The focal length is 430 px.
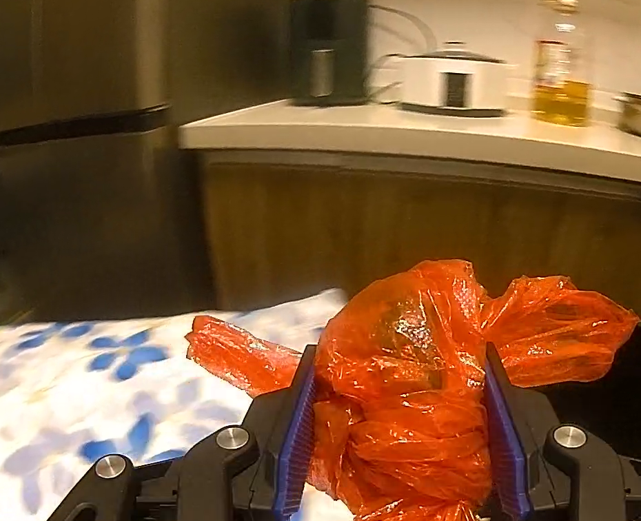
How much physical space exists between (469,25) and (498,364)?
49.21 inches

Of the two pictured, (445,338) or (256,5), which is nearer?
(445,338)

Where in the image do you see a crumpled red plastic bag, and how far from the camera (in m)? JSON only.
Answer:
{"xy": [417, 424], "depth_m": 0.089}

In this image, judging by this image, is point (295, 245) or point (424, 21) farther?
point (424, 21)

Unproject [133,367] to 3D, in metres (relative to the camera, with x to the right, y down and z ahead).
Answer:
(-0.194, 0.107, 0.396)

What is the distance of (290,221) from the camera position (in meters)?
0.880

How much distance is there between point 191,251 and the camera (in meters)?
0.947

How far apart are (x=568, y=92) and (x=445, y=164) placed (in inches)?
18.25

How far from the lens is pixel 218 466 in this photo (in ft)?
0.222

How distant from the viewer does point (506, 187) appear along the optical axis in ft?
2.320

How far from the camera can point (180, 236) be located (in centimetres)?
90.1

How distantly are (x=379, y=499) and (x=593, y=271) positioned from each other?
0.810m

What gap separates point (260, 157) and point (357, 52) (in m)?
0.436

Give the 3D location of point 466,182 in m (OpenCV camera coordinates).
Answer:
(0.260, -0.141, 0.729)

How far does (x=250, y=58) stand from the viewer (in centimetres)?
105.3

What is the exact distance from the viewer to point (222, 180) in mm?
891

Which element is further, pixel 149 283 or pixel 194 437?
pixel 149 283

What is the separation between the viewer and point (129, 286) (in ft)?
3.064
